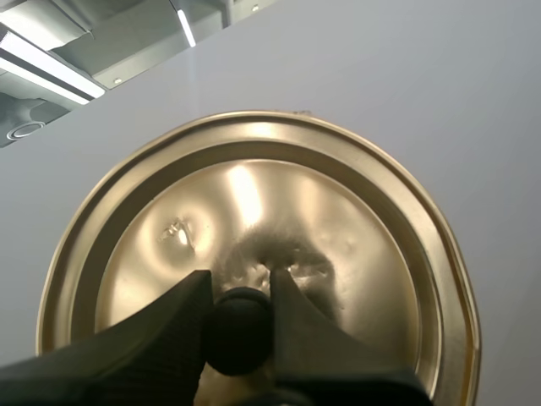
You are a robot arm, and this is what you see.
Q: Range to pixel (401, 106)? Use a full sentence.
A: Relative to the camera, pixel (401, 106) sits at a depth of 38.3 centimeters.
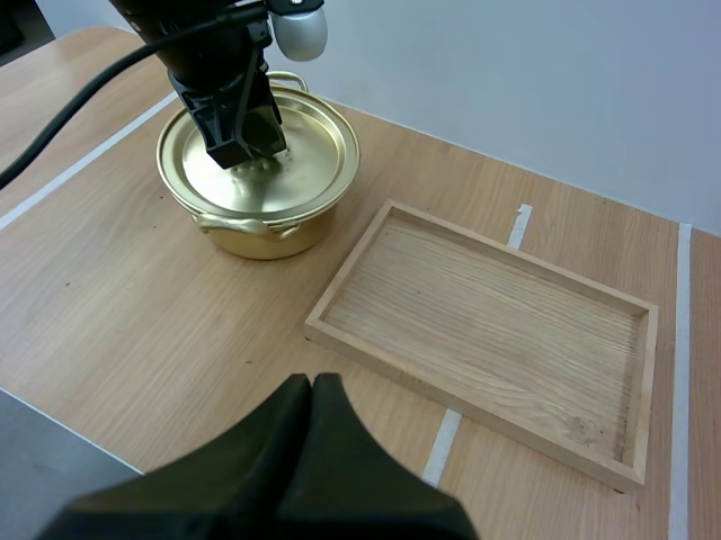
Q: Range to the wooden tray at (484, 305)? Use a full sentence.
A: Relative to the camera, the wooden tray at (484, 305) sits at a depth of 38.0 centimeters.
